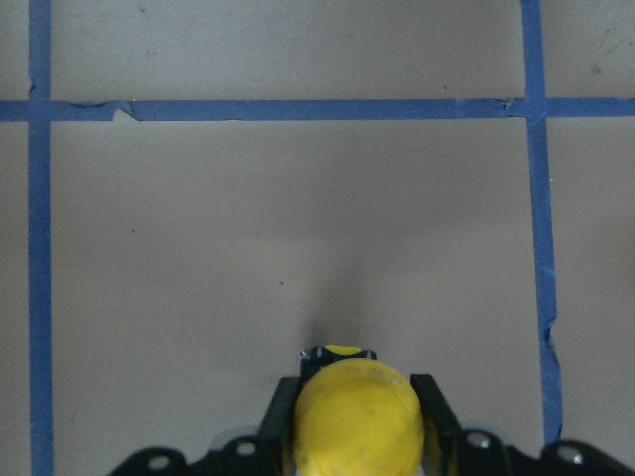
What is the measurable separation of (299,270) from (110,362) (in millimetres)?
97

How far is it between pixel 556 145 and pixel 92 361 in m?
0.245

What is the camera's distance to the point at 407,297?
0.221m

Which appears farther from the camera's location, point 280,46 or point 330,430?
point 280,46

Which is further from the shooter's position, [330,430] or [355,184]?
[355,184]

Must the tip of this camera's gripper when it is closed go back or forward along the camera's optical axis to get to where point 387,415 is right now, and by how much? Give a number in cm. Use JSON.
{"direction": "back", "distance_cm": 3.2}

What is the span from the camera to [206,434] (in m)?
0.213

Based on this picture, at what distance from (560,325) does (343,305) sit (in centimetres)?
10.6

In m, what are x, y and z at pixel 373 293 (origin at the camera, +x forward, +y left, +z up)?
(0.220, -0.026, -0.026)

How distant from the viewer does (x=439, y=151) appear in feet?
0.739

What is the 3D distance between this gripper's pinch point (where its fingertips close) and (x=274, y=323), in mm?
68

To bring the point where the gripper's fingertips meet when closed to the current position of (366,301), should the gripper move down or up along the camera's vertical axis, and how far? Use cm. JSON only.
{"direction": "up", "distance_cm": 2.7}

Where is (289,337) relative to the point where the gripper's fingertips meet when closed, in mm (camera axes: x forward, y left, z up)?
(57, 26, 11)

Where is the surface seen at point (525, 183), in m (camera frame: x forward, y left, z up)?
(0.227, -0.101, 0.027)

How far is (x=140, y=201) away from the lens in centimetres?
21.7

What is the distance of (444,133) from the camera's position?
0.226 meters

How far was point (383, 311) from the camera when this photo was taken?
22.0 centimetres

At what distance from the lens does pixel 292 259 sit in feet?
0.719

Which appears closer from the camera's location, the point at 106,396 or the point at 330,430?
the point at 330,430

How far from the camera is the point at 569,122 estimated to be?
230 mm

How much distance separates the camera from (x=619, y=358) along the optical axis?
0.225 meters

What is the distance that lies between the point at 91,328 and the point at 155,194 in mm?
68

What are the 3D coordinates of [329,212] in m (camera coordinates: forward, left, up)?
(0.221, -0.005, 0.012)

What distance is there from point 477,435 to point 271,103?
17.0 centimetres

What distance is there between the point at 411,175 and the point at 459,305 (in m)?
0.067
